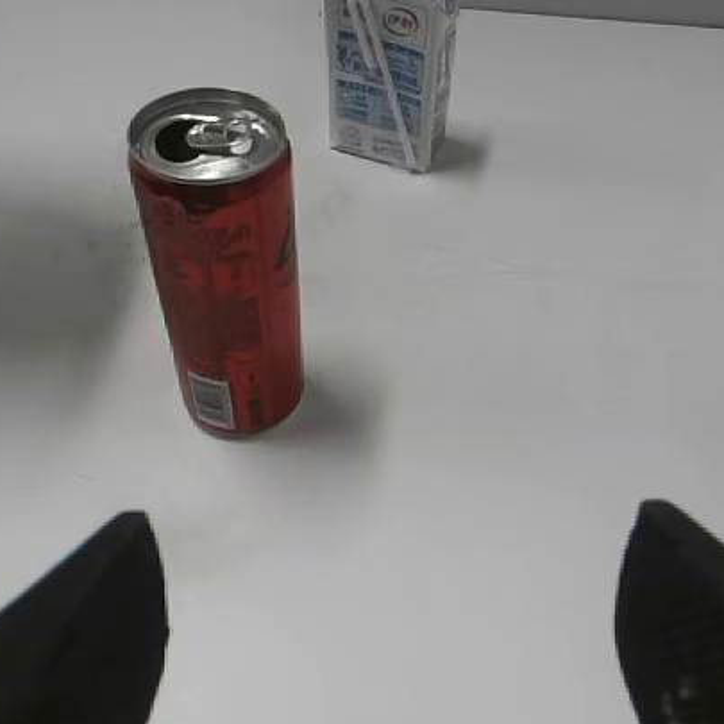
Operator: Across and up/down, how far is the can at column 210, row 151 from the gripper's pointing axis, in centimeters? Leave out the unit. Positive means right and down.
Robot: -5.8, -2.7
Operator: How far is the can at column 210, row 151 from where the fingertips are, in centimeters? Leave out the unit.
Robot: 20.9
